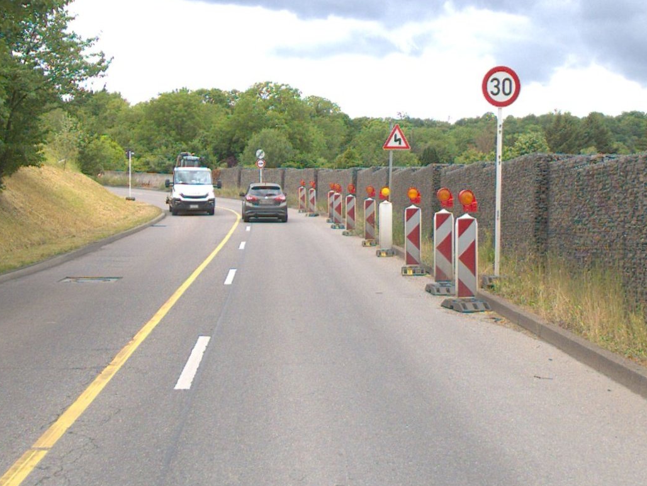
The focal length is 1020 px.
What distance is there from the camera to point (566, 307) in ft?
38.2

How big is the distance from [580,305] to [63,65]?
18290 millimetres

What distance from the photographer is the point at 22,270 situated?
18.1m

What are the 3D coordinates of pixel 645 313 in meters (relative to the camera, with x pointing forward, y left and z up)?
(9.80, -3.07, -0.64)

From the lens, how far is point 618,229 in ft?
39.9

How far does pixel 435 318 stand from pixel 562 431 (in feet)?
18.8

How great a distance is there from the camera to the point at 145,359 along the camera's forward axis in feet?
31.3

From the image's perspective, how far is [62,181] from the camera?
41.8 meters

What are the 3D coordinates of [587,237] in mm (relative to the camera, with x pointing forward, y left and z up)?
(13162, -3401, 68)

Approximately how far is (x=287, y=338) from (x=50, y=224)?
20.0 meters

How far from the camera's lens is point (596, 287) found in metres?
11.2

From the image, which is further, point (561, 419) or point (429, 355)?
point (429, 355)

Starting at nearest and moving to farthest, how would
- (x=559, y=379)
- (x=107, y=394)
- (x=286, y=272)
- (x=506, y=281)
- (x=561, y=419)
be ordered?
(x=561, y=419), (x=107, y=394), (x=559, y=379), (x=506, y=281), (x=286, y=272)

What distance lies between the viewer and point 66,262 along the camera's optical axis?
2158 cm

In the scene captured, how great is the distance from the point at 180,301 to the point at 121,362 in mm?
5014

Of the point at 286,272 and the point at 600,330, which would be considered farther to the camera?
the point at 286,272

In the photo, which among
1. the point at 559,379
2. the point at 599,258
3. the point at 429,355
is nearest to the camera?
the point at 559,379

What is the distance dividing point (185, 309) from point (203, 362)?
4.40m

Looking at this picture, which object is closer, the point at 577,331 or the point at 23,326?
the point at 577,331

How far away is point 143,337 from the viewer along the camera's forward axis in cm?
1093

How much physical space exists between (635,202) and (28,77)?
58.4 ft

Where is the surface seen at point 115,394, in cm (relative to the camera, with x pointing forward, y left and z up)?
(790, 161, -112)

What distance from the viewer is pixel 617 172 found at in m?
12.2
